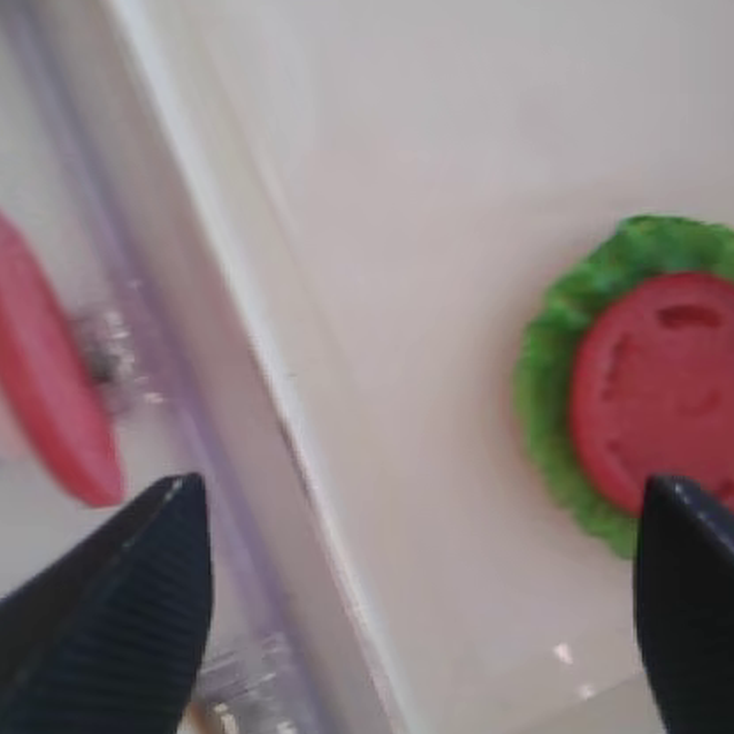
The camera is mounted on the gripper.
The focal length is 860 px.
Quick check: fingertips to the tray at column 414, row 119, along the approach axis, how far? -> About 19.4 centimetres along the axis.
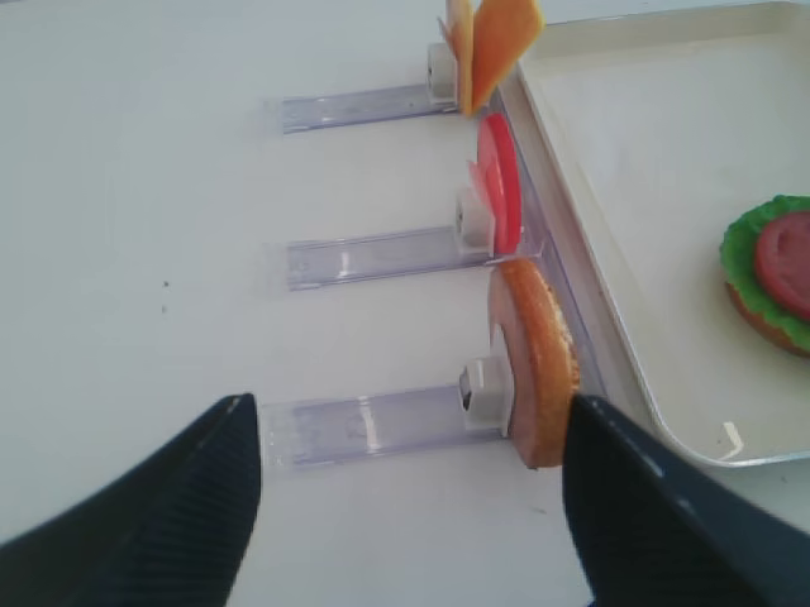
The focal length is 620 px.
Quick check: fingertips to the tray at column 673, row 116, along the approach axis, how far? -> About 36.8 centimetres along the axis.
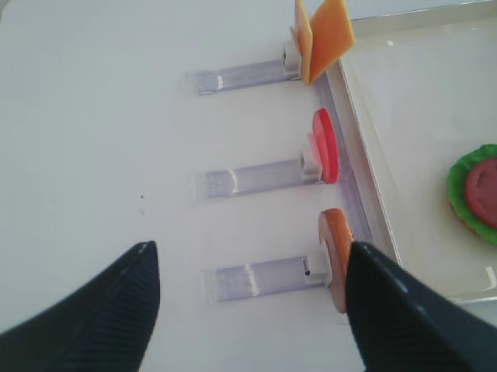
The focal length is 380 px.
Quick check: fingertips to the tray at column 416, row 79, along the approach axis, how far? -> About 38.6 centimetres along the axis.
